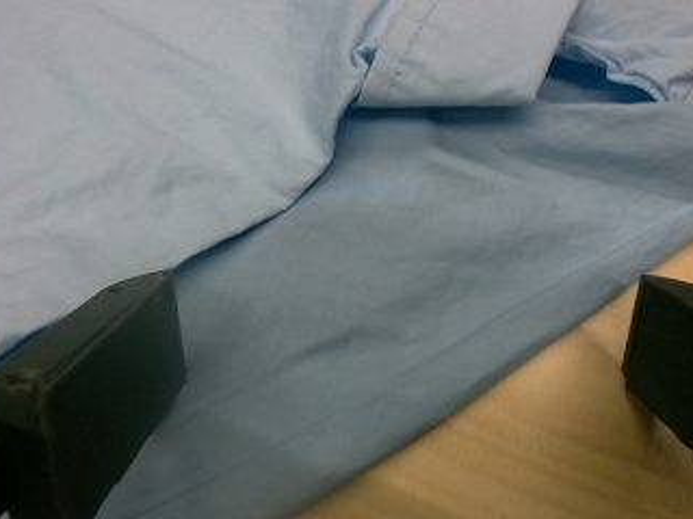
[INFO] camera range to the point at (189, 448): 4 inches
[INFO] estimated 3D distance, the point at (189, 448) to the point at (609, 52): 6 inches
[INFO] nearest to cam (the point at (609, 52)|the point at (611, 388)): the point at (611, 388)
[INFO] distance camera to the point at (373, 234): 5 inches
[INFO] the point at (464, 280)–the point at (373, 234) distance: 1 inch
